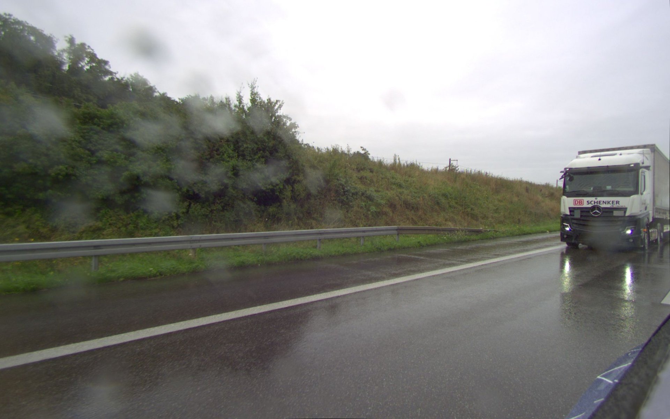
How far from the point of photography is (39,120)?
957 centimetres

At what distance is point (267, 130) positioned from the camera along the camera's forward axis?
1484 cm

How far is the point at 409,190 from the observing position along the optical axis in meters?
22.8

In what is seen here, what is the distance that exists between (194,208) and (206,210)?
0.41 meters

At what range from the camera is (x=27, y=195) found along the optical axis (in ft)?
30.7

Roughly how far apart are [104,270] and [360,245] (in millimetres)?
7428

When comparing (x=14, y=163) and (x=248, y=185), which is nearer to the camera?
(x=14, y=163)

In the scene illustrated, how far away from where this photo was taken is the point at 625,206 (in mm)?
12338

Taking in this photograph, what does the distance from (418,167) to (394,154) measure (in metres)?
2.48

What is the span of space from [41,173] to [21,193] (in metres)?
1.42

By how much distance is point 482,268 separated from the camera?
340 inches

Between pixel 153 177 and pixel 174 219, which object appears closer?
pixel 153 177

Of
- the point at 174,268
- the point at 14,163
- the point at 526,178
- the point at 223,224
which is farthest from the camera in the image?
the point at 526,178

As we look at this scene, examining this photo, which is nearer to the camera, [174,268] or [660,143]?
[174,268]

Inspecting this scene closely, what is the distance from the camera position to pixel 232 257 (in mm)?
8855

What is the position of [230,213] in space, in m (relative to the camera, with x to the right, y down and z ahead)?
(-3.59, 0.26, 12.44)

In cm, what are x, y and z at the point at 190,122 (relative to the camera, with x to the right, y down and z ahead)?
(-513, -291, 1265)

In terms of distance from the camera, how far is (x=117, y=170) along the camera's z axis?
10.6 meters

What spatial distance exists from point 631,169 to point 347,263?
1192 centimetres

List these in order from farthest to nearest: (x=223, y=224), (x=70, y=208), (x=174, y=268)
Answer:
(x=223, y=224) → (x=70, y=208) → (x=174, y=268)

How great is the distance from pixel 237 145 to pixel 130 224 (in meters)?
4.98

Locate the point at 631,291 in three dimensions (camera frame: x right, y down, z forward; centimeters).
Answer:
(1038, 284, 1195)

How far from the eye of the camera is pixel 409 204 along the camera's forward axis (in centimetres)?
2103
